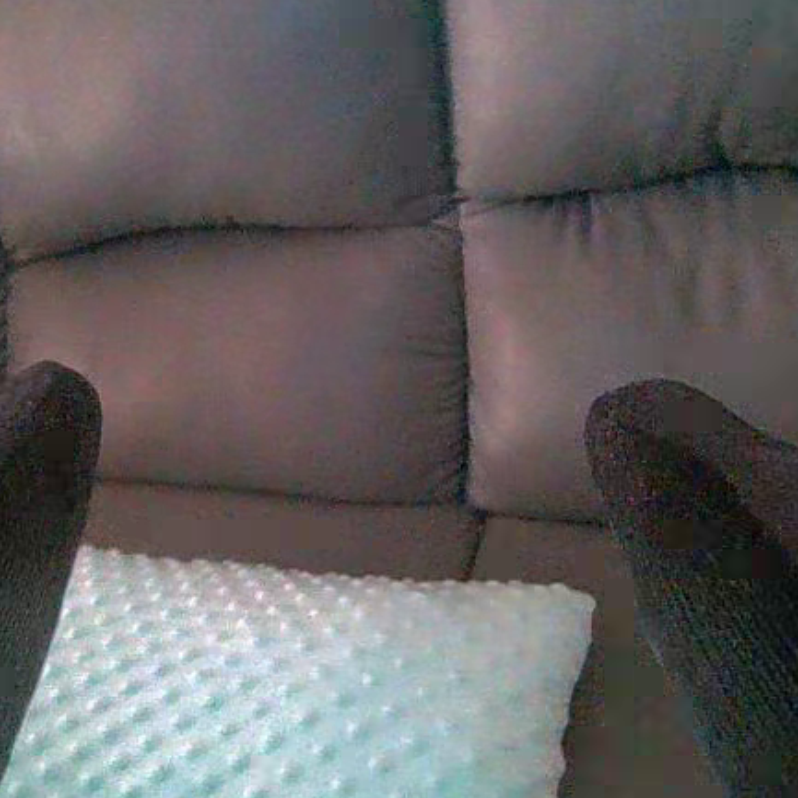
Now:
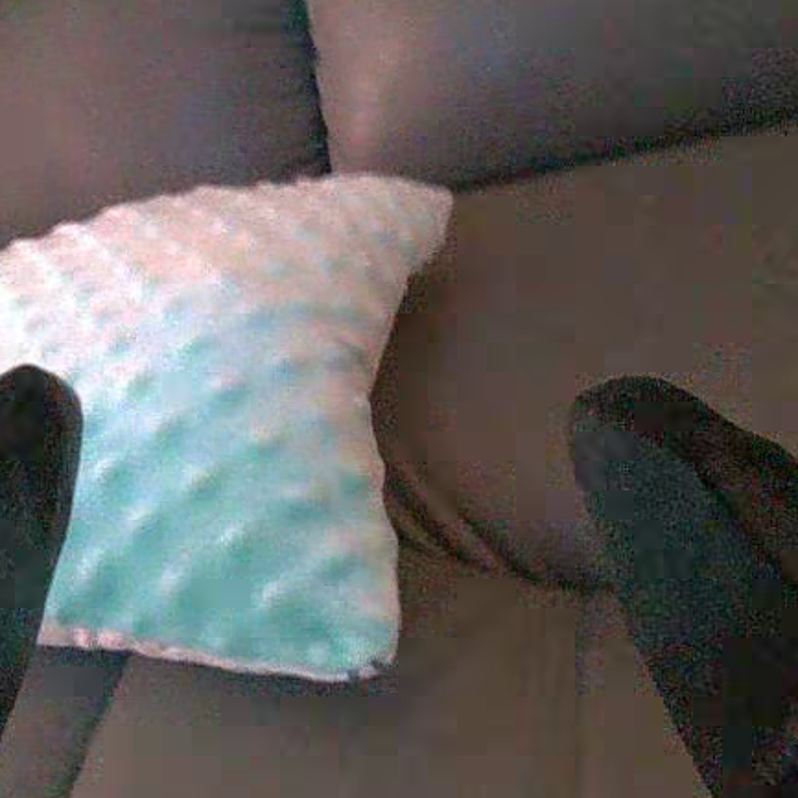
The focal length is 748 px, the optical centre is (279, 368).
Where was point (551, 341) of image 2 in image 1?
[664, 757]
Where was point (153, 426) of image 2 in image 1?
out of view
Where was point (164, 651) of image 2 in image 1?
out of view
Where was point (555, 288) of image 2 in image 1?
[665, 691]
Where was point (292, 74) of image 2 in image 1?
[447, 393]
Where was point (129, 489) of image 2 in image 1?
out of view
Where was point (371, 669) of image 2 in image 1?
out of view
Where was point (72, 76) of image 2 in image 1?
[262, 355]
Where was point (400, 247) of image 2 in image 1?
[565, 682]
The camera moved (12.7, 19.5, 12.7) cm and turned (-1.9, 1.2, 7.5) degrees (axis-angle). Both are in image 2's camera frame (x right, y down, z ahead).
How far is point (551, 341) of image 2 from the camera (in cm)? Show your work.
Same point in image 1: (664, 757)
Lens distortion: small
Corrected for the turn = (664, 757) rotated by (1.9, -1.2, -7.5) degrees = (683, 671)
Disparity in y = 671 - 341 = 330 px
Pixels from centre = 671 - 368 = 303 px
Depth = (focal length * move down - pixels from centre * move ahead) / disparity = (748 * 19.5 - 303 * 12.7) / 330 = (14586 - 3848.1) / 330 = 10737.9 / 330 = 32.5 cm
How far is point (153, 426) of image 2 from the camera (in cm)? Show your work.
Same point in image 1: out of view, so can't triangulate
Depth by eye: about 20.9 cm
